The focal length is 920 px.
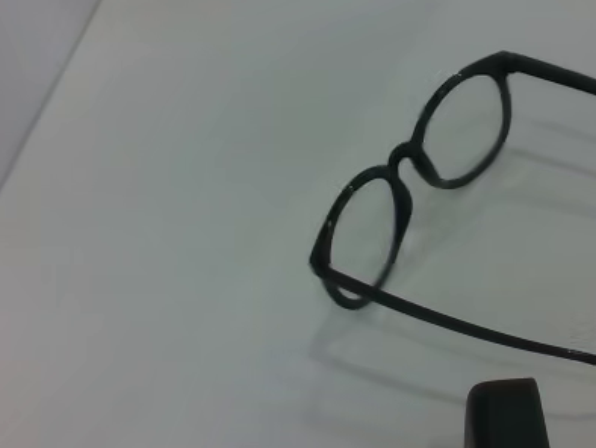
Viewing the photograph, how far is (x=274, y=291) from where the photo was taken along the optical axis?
0.435 meters

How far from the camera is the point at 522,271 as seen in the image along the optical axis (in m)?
0.393

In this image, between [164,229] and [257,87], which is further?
[257,87]

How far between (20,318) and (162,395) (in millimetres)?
115

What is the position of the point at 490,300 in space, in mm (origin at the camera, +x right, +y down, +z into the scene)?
(81, 32, 387)

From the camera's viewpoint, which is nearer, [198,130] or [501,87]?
[501,87]

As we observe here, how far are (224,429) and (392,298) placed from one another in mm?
90

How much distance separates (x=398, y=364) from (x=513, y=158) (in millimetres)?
130

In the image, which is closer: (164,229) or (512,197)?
(512,197)

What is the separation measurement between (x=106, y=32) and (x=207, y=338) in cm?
35.1

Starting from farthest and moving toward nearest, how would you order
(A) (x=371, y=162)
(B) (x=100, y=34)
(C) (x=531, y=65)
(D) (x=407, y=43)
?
(B) (x=100, y=34)
(D) (x=407, y=43)
(A) (x=371, y=162)
(C) (x=531, y=65)

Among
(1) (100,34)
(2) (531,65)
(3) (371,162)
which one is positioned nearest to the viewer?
(2) (531,65)

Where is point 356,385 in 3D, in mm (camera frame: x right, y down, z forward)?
(24, 67, 378)

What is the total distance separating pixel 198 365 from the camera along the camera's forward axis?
0.417m

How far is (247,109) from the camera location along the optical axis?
0.559m

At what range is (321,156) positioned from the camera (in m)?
0.501

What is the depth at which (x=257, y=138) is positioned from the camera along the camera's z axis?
53.3cm

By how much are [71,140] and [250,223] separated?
18.0 centimetres

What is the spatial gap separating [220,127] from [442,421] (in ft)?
0.865

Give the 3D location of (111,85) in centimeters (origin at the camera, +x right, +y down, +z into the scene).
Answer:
(-12.7, -9.5, 63.7)

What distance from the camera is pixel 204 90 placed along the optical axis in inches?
23.35

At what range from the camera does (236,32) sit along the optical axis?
25.00 inches

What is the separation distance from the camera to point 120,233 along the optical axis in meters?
0.509
